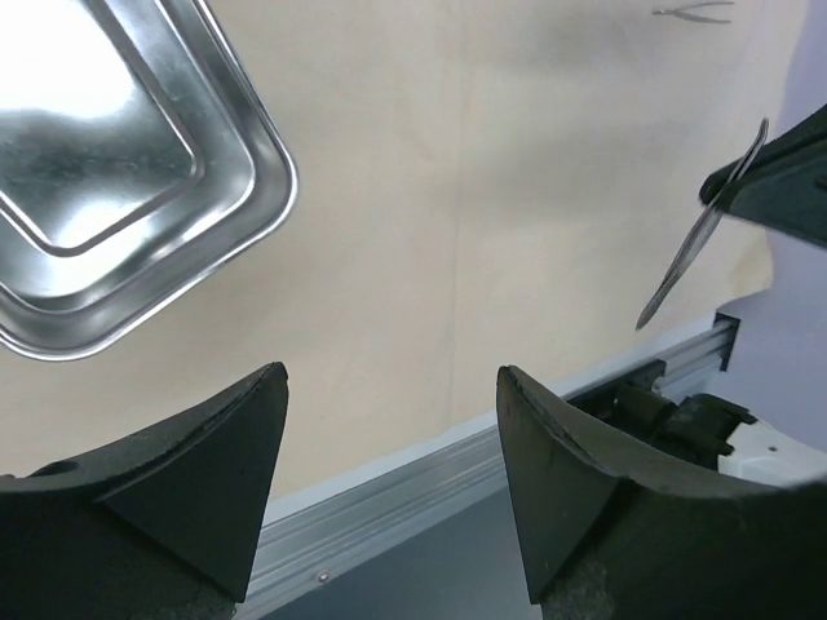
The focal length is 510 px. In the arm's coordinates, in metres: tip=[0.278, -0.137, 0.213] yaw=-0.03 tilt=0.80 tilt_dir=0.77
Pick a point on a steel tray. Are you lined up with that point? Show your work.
Steel tray: pixel (147, 168)
Spot straight below the gripper: (237, 266)
Gap right in the image ≈ -0.029 m
Gap up in the image ≈ 0.049 m
Image right, in the arm's axes = (cos(yaw), sin(yaw)) = (cos(-0.03), sin(-0.03)) = (1.000, -0.030)
Image up, in the arm's axes = (-sin(yaw), cos(yaw)) = (0.030, 1.000)
Move = gap right × image right + gap up × image up = -0.029 × (1.000, -0.030) + 0.049 × (0.030, 1.000) = (-0.028, 0.050) m
New position = tip + move = (0.278, -0.137) + (-0.028, 0.050) = (0.250, -0.087) m
Length of the move = √((-0.028)² + 0.050²) = 0.057 m
Lined up (within 0.02 m)? 0.057 ≥ 0.02, so no
